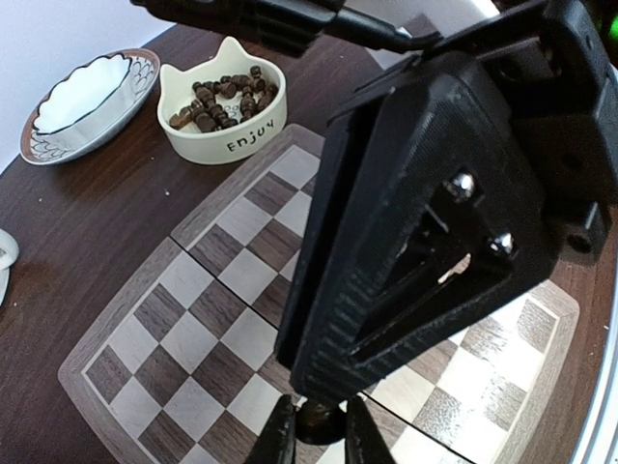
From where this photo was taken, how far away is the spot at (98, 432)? 16cm.
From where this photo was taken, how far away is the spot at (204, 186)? 27cm.
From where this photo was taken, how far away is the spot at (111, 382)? 18cm.
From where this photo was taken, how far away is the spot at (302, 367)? 8cm.
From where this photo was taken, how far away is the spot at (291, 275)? 21cm.
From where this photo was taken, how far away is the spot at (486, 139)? 6cm.
